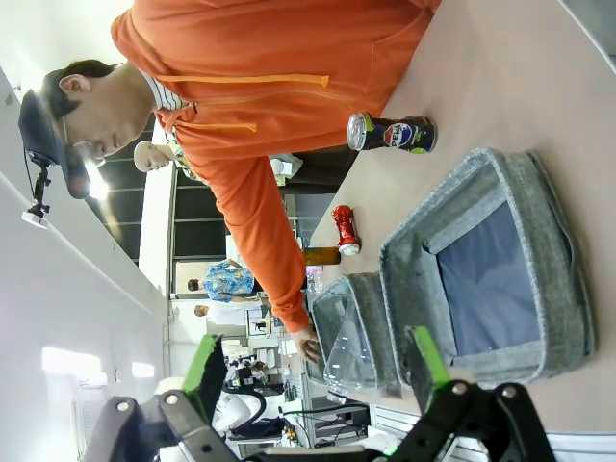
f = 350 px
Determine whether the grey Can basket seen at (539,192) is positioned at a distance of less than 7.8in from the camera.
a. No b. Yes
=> a
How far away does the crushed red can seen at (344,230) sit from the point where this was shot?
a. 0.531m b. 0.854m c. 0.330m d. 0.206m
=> b
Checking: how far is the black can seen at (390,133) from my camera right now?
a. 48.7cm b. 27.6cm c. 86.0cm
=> a
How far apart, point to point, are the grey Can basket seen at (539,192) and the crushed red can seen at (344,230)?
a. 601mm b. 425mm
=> a
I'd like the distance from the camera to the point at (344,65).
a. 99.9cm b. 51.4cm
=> b
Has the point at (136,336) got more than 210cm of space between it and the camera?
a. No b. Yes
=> b
